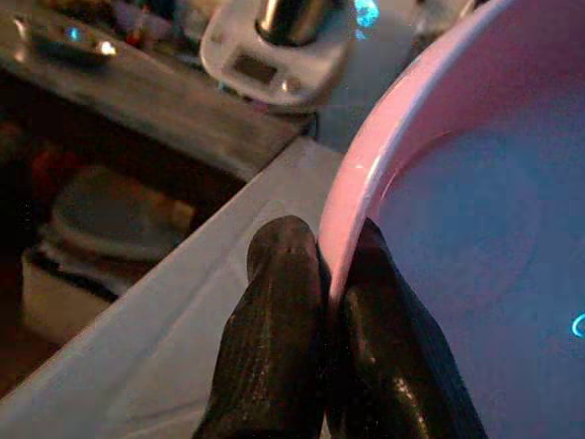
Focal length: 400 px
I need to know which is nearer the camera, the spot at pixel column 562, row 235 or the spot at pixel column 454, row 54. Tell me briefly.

The spot at pixel column 454, row 54 sits closer.

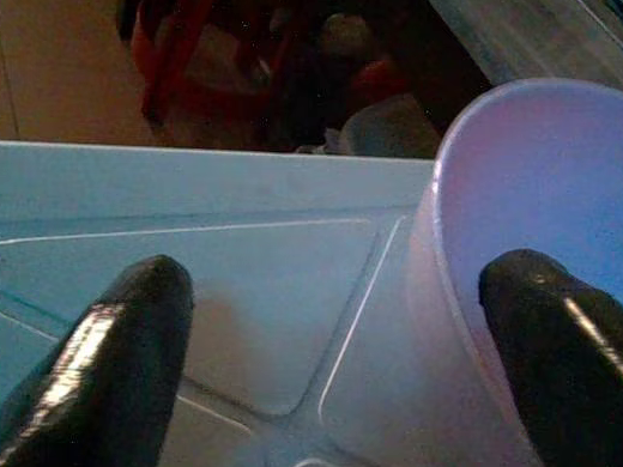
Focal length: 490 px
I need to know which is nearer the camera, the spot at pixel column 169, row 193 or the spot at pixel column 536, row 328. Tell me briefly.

The spot at pixel column 536, row 328 sits closer.

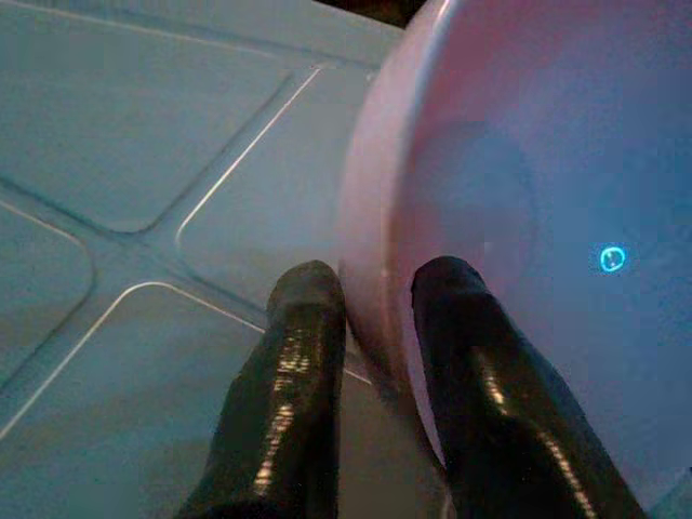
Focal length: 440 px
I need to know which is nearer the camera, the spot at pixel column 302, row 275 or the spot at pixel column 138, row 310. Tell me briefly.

The spot at pixel column 302, row 275 sits closer.

